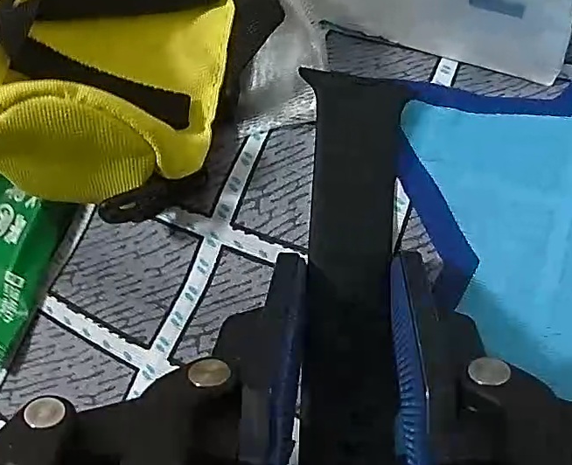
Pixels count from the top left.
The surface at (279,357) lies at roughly 87 millimeters from the camera.
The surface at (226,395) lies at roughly 80 millimeters from the camera.
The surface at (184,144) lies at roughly 134 millimeters from the camera.
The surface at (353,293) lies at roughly 118 millimeters from the camera.
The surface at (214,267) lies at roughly 137 millimeters from the camera.
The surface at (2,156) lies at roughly 119 millimeters from the camera.
